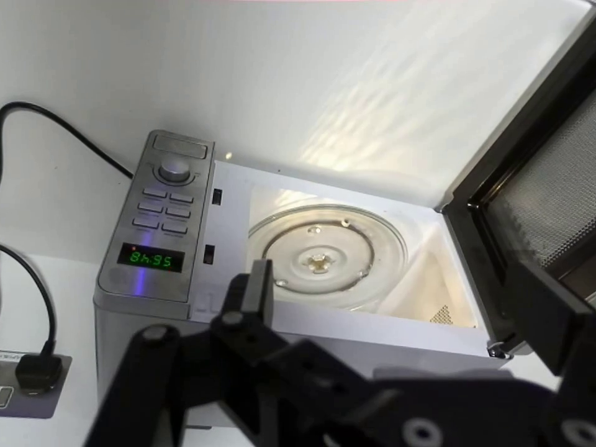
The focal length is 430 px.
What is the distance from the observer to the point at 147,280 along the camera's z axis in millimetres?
368

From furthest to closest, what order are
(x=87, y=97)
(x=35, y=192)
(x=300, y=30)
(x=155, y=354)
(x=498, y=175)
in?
(x=35, y=192) → (x=498, y=175) → (x=87, y=97) → (x=300, y=30) → (x=155, y=354)

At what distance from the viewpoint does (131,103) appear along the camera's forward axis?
502 millimetres

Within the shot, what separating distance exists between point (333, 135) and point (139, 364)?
0.479 metres

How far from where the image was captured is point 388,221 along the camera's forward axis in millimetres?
597

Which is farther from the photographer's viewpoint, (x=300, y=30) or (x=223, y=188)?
(x=223, y=188)

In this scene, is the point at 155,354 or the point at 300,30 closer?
the point at 155,354

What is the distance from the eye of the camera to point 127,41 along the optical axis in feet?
1.479

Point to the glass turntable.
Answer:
(318, 254)

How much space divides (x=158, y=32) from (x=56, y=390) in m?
0.473

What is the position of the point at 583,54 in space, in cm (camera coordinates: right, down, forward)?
(29.7, -17.6, 43.9)

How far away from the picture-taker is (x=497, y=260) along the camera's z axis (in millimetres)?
527

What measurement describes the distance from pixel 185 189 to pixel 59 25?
207 mm

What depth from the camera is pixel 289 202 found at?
22.59 inches

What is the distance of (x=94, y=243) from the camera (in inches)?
26.46

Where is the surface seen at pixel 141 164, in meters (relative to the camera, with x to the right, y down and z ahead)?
(-0.169, -0.063, 0.461)

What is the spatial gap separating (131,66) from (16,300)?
1.312ft

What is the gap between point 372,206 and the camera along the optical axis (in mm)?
590
